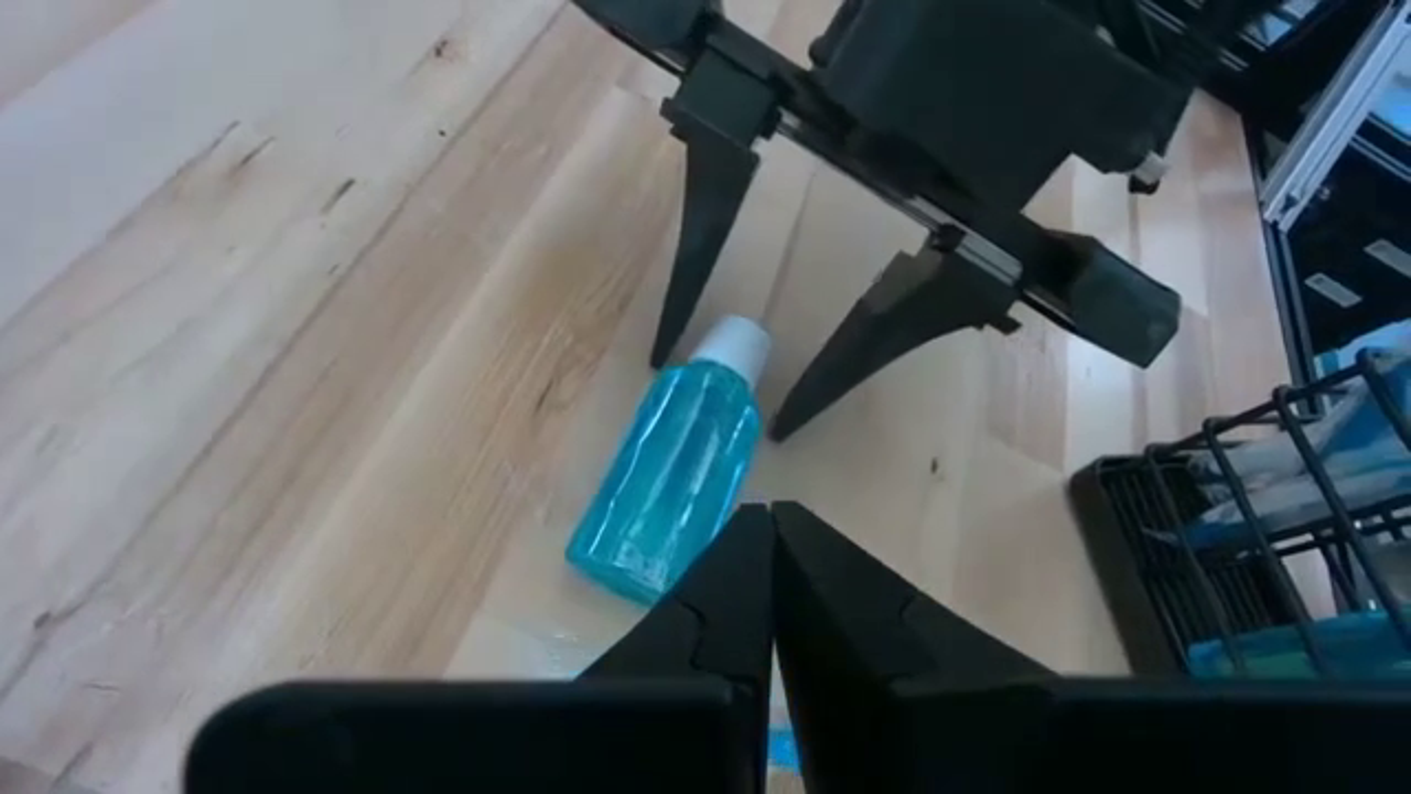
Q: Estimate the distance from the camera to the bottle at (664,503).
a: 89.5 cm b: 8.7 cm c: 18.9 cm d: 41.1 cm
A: c
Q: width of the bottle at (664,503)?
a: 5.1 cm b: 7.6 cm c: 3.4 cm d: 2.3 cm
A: c
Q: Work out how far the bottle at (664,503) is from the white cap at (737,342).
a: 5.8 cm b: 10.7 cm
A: a
